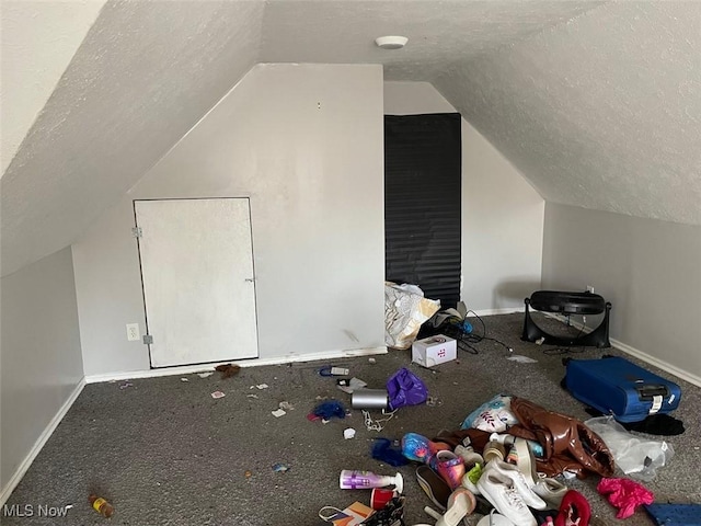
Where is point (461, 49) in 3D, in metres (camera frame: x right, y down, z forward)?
(0.68, -1.31, 3.09)

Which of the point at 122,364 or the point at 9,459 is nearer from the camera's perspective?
the point at 9,459

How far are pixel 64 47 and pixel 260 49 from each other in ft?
6.68

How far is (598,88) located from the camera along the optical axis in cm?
261

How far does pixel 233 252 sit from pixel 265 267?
249 mm

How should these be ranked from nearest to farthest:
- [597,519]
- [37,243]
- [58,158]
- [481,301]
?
[58,158] < [597,519] < [37,243] < [481,301]

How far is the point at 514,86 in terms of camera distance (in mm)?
3236

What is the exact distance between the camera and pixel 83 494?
2299 mm

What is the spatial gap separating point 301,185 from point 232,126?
611mm

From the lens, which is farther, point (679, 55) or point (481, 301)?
point (481, 301)

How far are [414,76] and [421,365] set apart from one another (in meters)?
2.28

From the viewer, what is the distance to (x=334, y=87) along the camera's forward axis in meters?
3.51

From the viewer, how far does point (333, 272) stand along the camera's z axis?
373 centimetres

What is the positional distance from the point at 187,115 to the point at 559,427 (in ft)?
8.37

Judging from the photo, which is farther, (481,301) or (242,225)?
(481,301)

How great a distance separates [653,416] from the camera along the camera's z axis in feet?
8.97

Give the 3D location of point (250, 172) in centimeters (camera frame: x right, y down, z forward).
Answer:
(-70, -63, 349)

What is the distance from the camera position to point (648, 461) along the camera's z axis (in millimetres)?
2404

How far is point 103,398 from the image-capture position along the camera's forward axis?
325cm

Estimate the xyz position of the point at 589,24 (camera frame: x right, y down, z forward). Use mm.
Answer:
(1083, -1078, 2275)

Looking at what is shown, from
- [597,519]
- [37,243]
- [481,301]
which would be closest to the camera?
[597,519]

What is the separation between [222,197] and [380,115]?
4.15 feet

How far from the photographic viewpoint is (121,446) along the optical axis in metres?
2.68
